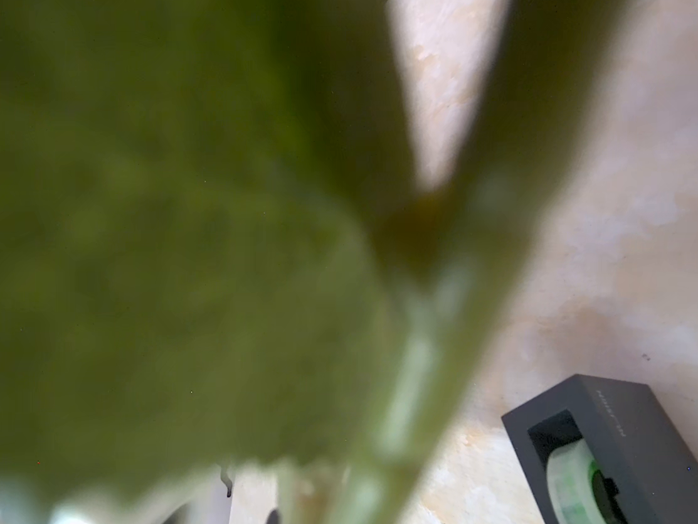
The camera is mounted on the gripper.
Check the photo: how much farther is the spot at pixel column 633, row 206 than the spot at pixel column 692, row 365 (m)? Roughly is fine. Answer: 0.04
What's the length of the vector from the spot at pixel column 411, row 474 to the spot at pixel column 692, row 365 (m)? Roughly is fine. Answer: 0.20
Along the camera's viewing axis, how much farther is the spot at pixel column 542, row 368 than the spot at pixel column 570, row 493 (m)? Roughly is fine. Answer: 0.10
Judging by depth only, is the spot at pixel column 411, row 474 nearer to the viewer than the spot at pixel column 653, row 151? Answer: Yep
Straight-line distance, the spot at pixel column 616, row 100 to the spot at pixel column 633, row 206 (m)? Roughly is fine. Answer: 0.06
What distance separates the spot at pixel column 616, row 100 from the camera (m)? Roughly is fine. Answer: 0.27
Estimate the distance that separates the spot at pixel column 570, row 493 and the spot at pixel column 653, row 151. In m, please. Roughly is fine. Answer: 0.17
